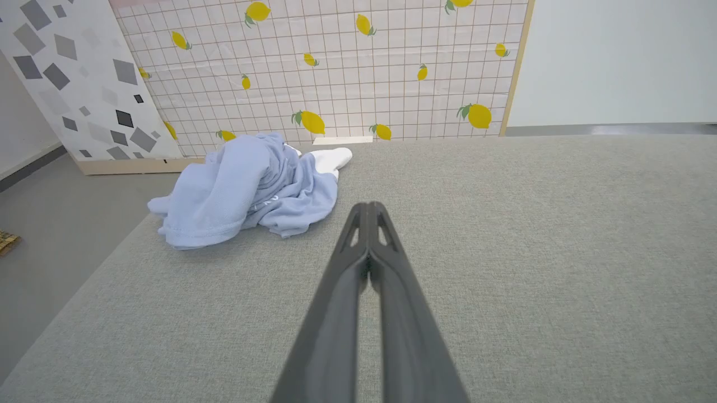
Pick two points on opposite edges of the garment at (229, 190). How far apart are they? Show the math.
Physical span ~ 23.9 cm
Opposite edges: (150, 201), (338, 177)
Span in pixels = sqrt((338 - 150)**2 + (201 - 177)**2) = 190 px
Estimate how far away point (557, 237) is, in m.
0.271
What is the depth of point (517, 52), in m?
0.809
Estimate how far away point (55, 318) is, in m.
0.265
